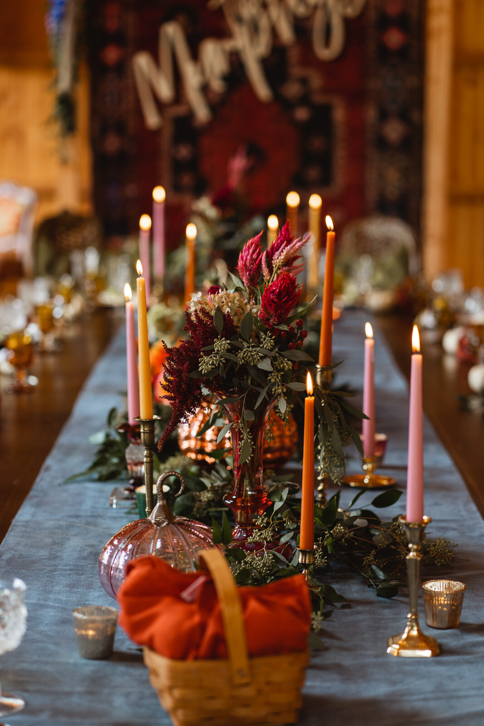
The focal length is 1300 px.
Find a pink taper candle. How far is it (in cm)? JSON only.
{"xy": [415, 437], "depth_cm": 161.9}
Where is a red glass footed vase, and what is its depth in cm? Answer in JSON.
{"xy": [247, 474], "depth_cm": 192.8}
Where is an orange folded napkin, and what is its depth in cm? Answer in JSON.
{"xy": [199, 617], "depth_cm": 148.1}
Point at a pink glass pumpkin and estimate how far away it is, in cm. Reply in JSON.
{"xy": [154, 541], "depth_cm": 174.5}
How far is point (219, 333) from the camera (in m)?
1.825
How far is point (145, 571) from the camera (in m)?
1.571
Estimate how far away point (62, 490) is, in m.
2.319
